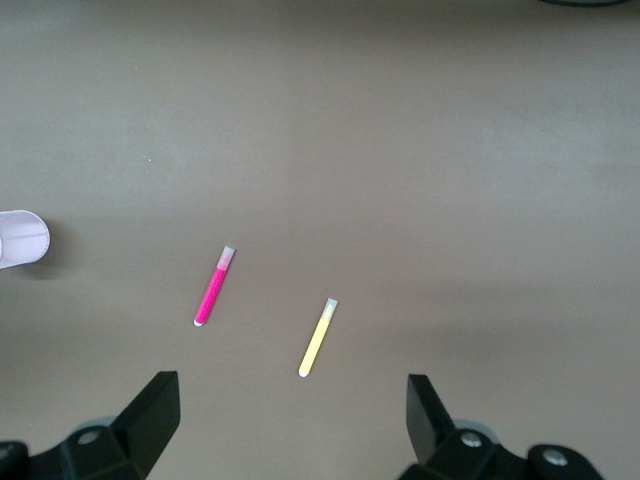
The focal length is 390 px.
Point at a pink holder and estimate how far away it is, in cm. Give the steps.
Pixel: (22, 240)
Edges: (25, 210), (25, 263)
Apparent span = 263 - 210 = 53 px
Physical span ≈ 7.9 cm
Distance = focal length * physical span / apparent span = 390 * 7.9 / 53 = 58.1 cm
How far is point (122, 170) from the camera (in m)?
0.582
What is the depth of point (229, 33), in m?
0.564
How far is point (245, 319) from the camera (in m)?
0.610
